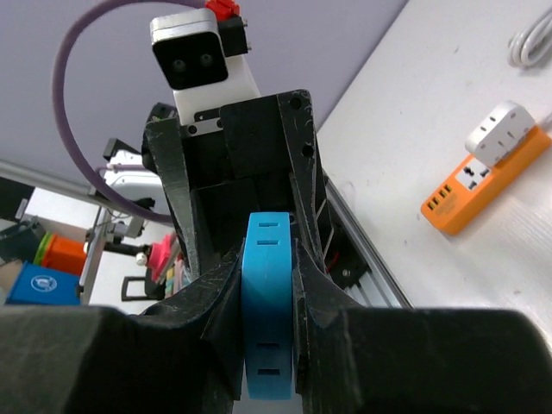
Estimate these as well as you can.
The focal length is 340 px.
**Question:** From the plug near (269, 311), how far is the spot at pixel (301, 272)? (Unit: cm) Leave out the unit.
**Answer:** 1.6

**Question:** Quick one: depth of the plug near (269, 311)? (Unit: cm) Leave out the unit.
**Answer:** 10.5

**Question:** Which sits in front relative to the camera, the spot at pixel (301, 272) or the spot at pixel (233, 146)?
**Answer:** spot at pixel (301, 272)

**Question:** I want to know how far the spot at pixel (511, 156) is from the camera. (Unit: cm) Leave out the unit.
**Answer:** 38.2

**Question:** the depth at the spot at pixel (109, 289)? (Unit: cm) Leave out the unit.
**Answer:** 235.9

**Question:** Judge whether the spot at pixel (348, 85) lies more than 100cm away from the camera. Return a boolean.
**Answer:** false

